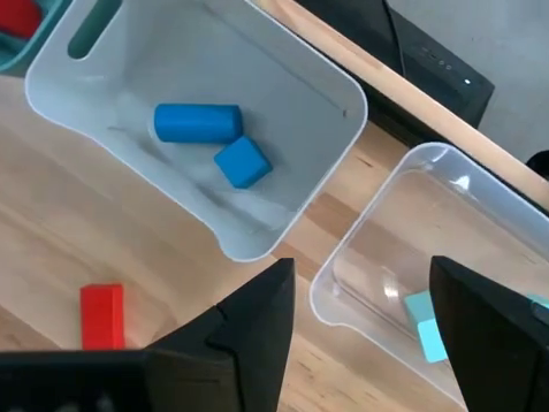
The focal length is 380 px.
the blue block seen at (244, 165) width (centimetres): 3.2
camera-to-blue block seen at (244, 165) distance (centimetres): 29.1
